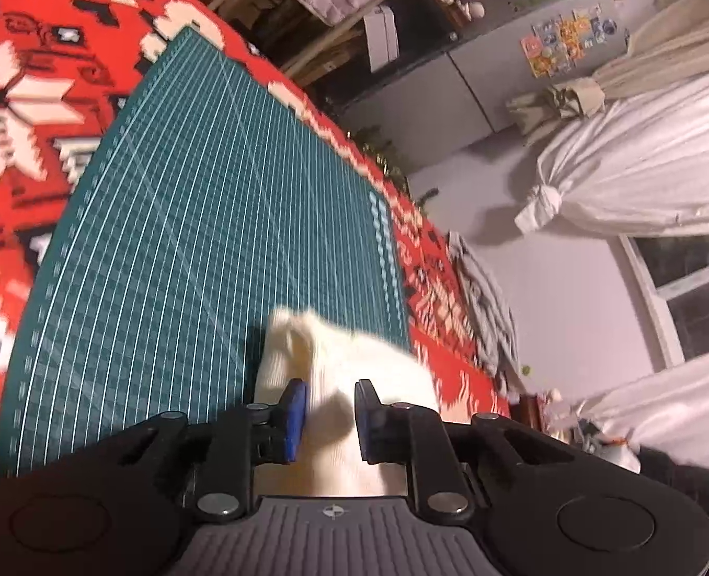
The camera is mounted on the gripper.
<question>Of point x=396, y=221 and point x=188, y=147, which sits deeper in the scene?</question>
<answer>Point x=396, y=221.</answer>
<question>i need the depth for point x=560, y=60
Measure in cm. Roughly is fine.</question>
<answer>128 cm.</answer>
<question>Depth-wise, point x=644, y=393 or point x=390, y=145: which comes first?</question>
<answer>Point x=644, y=393.</answer>
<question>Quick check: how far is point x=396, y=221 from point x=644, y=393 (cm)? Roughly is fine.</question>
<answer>100 cm.</answer>
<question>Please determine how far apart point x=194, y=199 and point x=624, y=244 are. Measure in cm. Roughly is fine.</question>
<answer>146 cm.</answer>
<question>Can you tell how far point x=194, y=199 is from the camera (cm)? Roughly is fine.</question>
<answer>20 cm.</answer>
